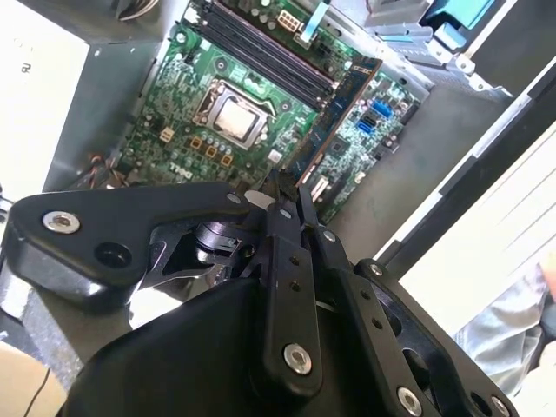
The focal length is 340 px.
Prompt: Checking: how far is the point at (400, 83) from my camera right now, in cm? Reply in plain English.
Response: Looking through the camera, the point at (400, 83) is about 35.3 centimetres away.

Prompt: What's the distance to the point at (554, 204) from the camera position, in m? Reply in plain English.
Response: The z-distance from the camera to the point at (554, 204) is 0.441 metres.

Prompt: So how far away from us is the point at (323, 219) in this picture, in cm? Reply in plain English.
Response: The depth of the point at (323, 219) is 41.5 centimetres.

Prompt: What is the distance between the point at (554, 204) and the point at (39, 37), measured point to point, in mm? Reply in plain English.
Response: A string stretched from the point at (554, 204) to the point at (39, 37) would measure 562 millimetres.

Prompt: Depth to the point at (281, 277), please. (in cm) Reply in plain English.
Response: Measured from the camera, the point at (281, 277) is 8.3 centimetres away.

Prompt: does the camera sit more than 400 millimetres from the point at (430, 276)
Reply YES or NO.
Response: YES

